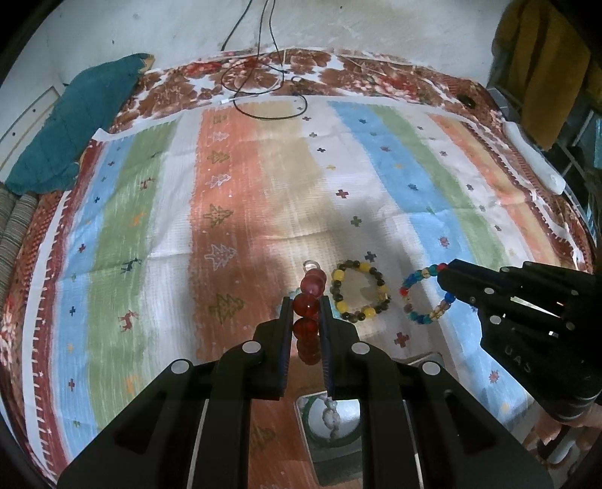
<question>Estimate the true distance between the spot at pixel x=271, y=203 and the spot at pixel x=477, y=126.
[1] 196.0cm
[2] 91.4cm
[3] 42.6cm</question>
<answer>2</answer>
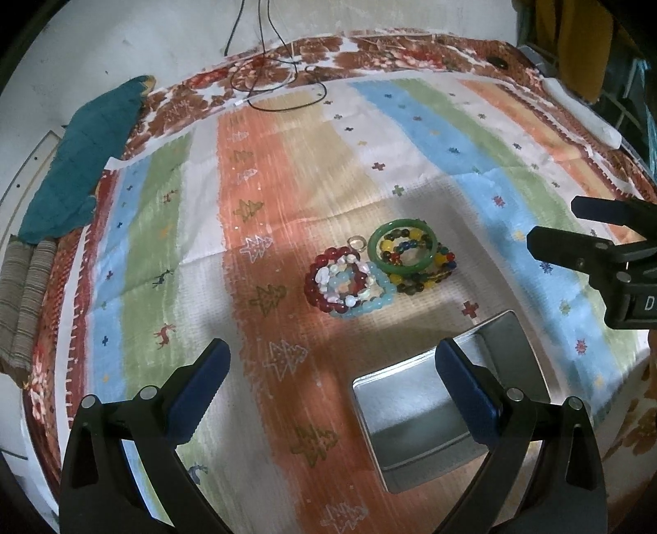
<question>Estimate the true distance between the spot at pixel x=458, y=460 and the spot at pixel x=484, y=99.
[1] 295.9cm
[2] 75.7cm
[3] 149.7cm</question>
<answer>2</answer>
